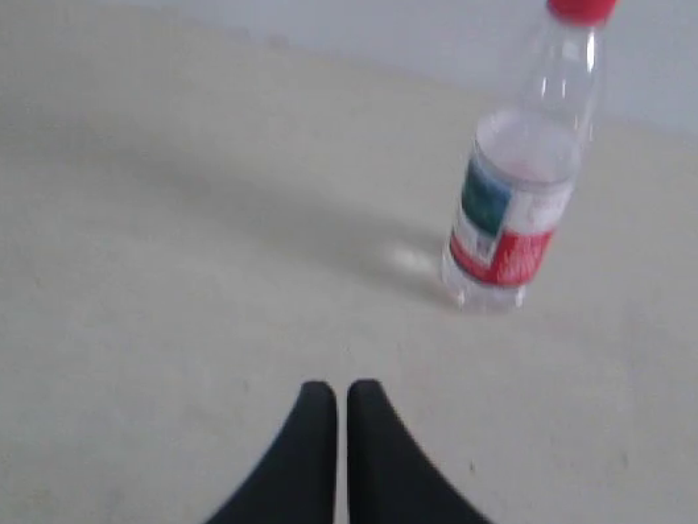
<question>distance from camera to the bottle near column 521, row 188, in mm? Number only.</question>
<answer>380</answer>
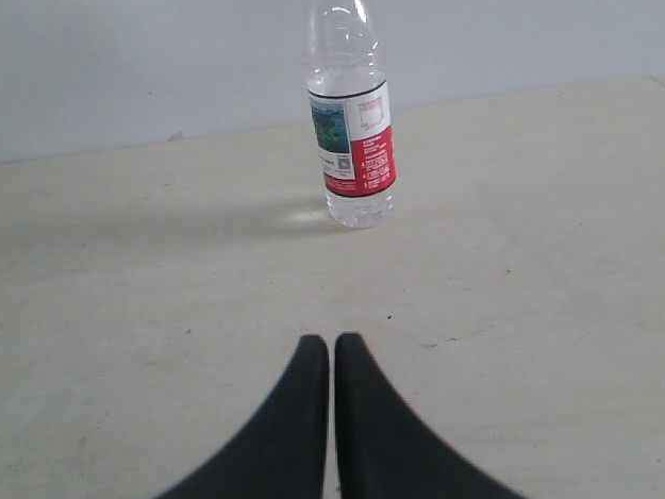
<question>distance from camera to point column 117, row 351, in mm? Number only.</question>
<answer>386</answer>
